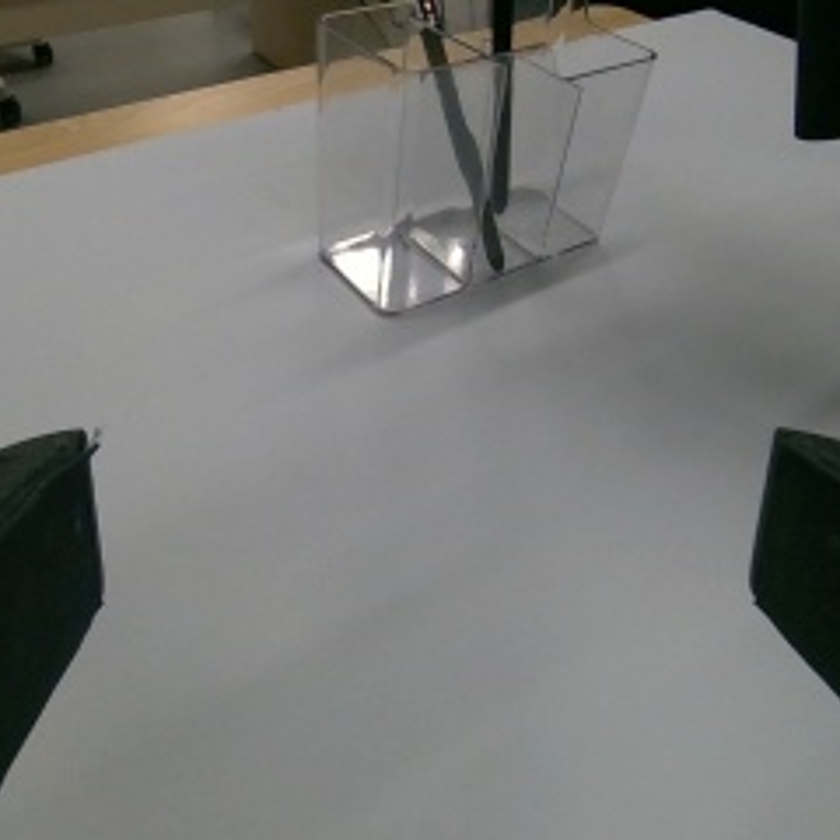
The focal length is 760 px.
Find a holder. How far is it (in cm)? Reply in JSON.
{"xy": [474, 141], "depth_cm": 27.6}
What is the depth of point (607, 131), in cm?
31.4
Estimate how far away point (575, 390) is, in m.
0.289
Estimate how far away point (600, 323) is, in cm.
31.8
